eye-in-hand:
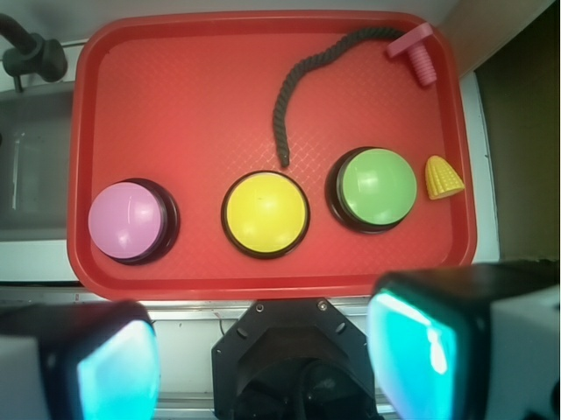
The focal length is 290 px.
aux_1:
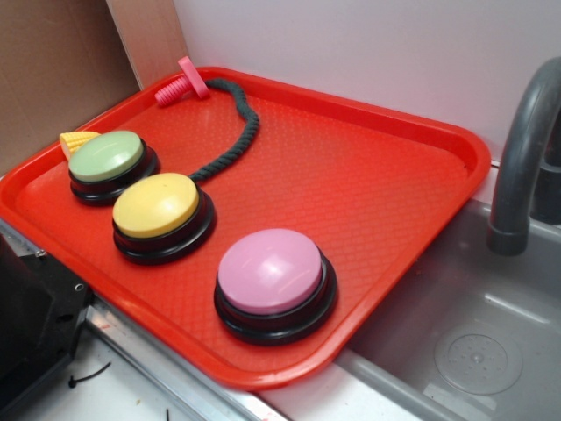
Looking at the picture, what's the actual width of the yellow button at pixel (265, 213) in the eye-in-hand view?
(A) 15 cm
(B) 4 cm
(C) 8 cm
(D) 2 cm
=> (C) 8 cm
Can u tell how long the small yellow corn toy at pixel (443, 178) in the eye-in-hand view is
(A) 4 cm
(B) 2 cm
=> (A) 4 cm
